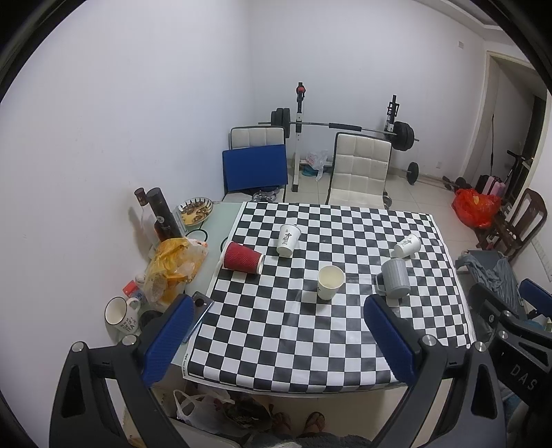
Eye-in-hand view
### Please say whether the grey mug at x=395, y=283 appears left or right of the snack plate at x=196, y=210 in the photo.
Right.

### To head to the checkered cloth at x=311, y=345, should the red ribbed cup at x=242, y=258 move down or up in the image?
Down.

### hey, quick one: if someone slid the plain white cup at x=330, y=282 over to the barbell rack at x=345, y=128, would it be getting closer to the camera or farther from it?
Farther.

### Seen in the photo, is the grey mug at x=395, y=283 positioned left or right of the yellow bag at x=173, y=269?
Right.

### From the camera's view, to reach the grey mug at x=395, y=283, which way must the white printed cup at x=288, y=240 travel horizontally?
Right.

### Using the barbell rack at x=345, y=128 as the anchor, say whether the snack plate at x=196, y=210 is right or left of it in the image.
Left.

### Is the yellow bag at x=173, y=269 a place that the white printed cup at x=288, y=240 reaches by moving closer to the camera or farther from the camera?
Closer.

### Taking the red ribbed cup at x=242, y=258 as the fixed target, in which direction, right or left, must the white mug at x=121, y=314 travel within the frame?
Right.

